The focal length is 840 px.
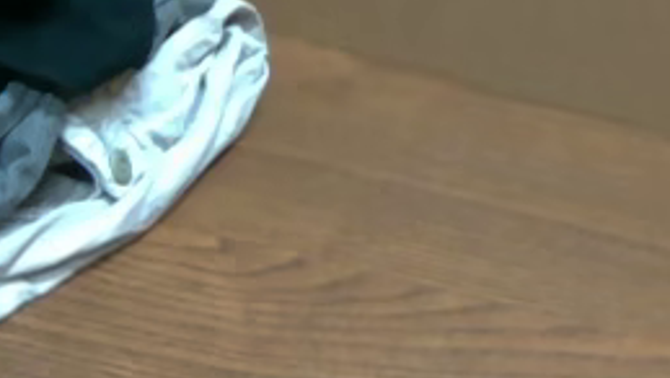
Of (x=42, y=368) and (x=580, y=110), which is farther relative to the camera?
(x=580, y=110)

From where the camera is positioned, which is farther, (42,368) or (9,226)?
(9,226)

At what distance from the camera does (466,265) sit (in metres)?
0.424

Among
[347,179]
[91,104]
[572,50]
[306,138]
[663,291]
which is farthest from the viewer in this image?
[572,50]

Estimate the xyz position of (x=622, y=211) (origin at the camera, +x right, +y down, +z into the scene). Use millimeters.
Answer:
(177, 14, 499)

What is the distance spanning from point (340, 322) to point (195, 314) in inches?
2.39

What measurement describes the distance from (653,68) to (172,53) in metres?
0.346

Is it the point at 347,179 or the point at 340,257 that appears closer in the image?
the point at 340,257

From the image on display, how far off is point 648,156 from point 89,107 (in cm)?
37.6

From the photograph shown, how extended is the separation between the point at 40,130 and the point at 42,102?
0.012 meters

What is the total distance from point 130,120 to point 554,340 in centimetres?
22.2

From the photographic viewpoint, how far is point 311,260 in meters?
0.406

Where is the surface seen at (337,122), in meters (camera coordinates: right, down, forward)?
(0.003, -0.041, 0.527)

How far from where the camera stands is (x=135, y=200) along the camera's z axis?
38.4 cm

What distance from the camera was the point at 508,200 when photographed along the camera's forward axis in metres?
0.484

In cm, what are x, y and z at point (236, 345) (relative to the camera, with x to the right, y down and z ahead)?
(-3.8, 6.3, 34.9)

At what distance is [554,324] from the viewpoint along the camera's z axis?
0.394 m

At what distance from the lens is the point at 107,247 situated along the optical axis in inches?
14.75

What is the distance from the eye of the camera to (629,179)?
536mm

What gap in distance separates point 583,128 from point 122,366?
0.380 meters

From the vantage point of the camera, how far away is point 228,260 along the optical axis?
0.395m

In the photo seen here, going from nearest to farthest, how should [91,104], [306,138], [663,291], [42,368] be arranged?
[42,368] → [91,104] → [663,291] → [306,138]

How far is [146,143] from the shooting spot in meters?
0.409
